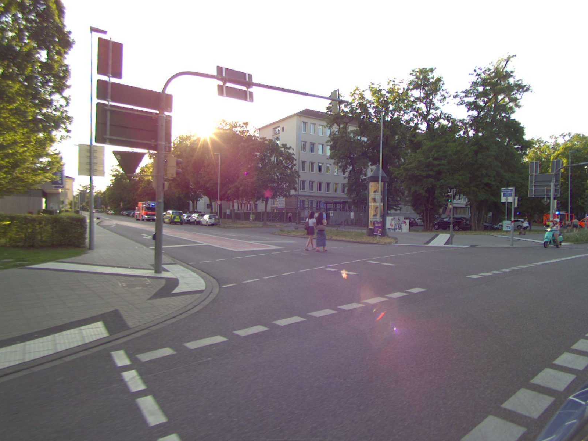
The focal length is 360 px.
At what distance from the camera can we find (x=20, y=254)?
37.6 feet

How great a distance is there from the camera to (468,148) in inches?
1418

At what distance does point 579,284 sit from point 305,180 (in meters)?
54.8

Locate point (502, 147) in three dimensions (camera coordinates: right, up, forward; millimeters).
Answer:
(20305, 6832, 35874)

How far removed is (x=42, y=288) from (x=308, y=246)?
38.9 ft

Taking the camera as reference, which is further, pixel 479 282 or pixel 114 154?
pixel 114 154

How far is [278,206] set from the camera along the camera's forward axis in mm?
63150

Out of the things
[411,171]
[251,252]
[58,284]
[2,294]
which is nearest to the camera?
[2,294]

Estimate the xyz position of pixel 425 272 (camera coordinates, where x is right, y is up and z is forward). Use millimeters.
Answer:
(3435, -1311, 9620)

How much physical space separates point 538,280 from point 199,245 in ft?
45.1

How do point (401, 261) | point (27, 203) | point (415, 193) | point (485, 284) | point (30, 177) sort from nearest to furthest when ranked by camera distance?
point (485, 284) → point (401, 261) → point (30, 177) → point (415, 193) → point (27, 203)

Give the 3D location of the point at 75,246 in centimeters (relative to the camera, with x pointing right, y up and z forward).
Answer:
(-860, -98, 1422)

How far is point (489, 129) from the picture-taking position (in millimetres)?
35052

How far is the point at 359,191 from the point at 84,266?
4343 centimetres

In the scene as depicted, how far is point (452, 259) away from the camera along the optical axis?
1288 cm

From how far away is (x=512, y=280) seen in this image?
28.3 feet

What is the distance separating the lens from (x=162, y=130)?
9.53 meters

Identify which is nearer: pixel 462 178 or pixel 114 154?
pixel 114 154

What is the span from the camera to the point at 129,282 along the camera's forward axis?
8063mm

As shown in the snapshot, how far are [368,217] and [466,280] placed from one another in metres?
19.6

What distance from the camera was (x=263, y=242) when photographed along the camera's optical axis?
1941cm

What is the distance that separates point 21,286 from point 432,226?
38.8 metres
